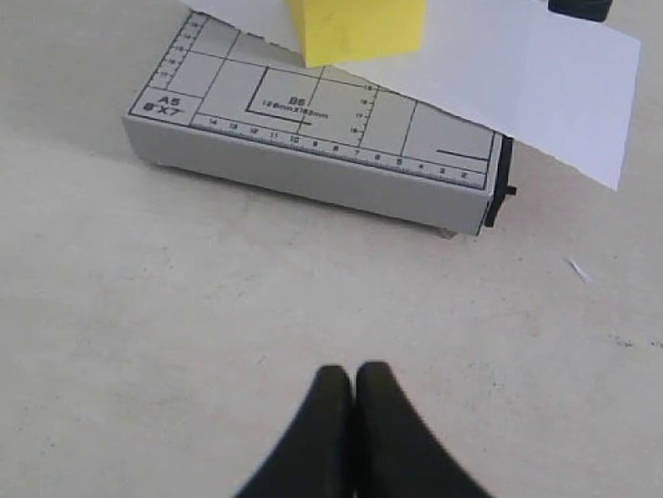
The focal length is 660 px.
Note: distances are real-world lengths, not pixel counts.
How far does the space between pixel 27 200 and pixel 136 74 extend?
0.103 meters

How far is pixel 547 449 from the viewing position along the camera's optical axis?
0.881 ft

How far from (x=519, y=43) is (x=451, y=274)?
0.441 ft

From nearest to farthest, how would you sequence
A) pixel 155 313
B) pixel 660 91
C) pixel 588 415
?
1. pixel 588 415
2. pixel 155 313
3. pixel 660 91

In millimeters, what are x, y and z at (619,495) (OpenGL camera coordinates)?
(113, -96, -258)

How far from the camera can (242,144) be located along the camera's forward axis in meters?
0.313

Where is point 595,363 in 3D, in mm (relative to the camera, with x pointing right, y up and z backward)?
(116, -51, -289)

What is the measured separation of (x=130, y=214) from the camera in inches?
13.24

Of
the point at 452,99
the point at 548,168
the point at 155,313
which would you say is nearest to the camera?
the point at 155,313

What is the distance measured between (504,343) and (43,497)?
19.9 cm

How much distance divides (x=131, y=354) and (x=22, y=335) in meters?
0.050

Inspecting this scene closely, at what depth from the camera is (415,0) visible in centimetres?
31.9

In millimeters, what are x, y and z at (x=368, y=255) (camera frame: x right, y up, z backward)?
(18, -3, -322)

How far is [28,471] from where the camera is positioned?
265 millimetres

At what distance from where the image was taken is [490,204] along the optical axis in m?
0.301

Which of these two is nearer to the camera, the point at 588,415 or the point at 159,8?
the point at 588,415

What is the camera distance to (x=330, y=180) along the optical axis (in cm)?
31.7

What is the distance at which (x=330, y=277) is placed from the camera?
31.5cm

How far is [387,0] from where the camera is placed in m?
0.315

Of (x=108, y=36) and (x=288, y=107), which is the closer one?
(x=288, y=107)

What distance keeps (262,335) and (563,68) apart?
8.14 inches

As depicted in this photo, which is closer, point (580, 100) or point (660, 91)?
point (580, 100)

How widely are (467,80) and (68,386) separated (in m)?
0.236
